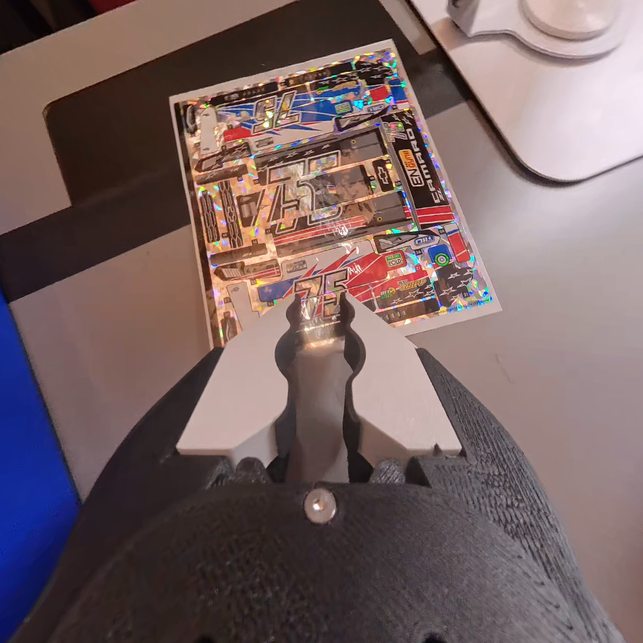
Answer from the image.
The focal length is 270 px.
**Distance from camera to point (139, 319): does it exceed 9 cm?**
yes

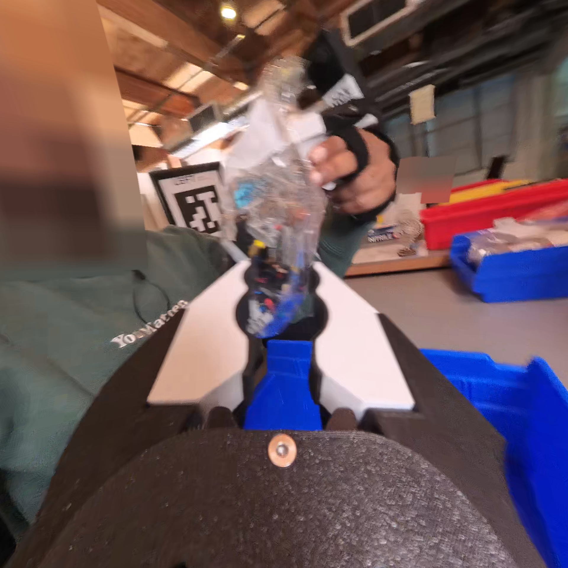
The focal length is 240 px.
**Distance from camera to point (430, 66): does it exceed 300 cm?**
yes

